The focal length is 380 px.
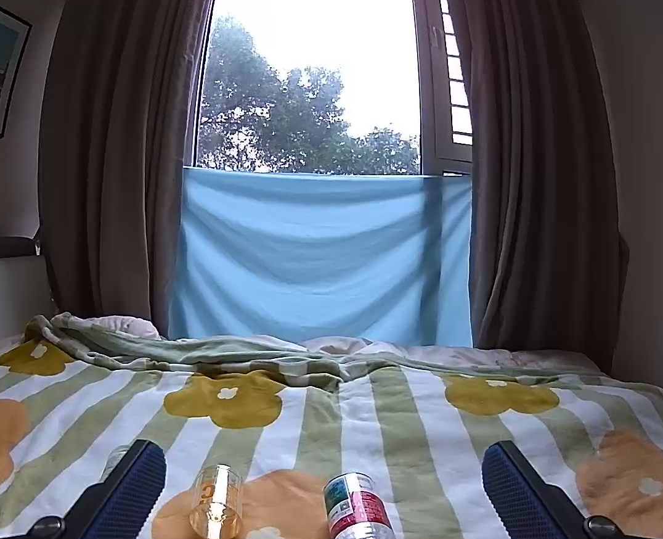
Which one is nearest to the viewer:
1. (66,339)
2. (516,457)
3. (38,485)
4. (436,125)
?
(516,457)

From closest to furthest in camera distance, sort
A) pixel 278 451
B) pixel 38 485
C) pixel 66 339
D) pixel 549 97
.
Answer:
pixel 38 485
pixel 278 451
pixel 66 339
pixel 549 97

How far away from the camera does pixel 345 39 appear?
4.400ft

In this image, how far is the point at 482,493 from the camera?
1.375ft

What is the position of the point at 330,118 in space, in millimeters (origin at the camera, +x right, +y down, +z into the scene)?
(-1, -576, 1358)

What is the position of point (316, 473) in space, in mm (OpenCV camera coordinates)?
(-21, 287, 484)

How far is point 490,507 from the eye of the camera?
0.388 meters

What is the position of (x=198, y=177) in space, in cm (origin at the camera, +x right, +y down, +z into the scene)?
(-47.5, -35.0, 130.3)

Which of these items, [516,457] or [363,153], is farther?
[363,153]

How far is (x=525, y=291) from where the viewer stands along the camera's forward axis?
44.96 inches

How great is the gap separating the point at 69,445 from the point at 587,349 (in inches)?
59.56

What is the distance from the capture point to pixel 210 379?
2.590ft

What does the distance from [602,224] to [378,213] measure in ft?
2.697

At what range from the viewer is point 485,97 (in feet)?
3.693

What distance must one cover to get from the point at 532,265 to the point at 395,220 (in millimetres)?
500

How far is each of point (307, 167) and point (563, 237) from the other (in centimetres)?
93.7

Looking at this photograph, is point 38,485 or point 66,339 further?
point 66,339

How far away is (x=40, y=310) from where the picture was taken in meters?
1.023

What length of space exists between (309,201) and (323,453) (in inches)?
37.34

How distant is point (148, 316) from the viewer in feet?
3.825

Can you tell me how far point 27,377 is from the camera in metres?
0.599

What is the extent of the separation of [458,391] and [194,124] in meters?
1.263

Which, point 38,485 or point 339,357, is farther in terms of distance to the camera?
point 339,357
